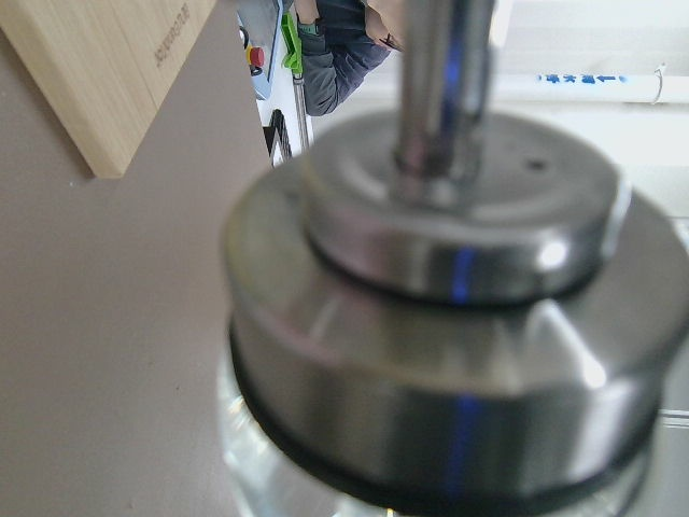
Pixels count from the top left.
Is point (114, 479) less than 140 millimetres out from the lens?
Answer:
Nope
Need the closer of point (279, 442) and point (635, 214) to the camera.
Answer:
Point (279, 442)
camera to point (231, 271) distance pls
In mm, please.
Answer:
Approx. 155 millimetres
Give me the range from the camera to point (607, 381). In mm, please.
Answer:
Approx. 125 millimetres
How far from the camera would you say point (323, 428) is in mm?
Answer:
Approx. 134 millimetres
Point (567, 301) and point (635, 214): distance in mm?
Answer:
Approx. 54 millimetres
distance from camera to point (567, 301) in mm?
Answer:
Approx. 138 millimetres
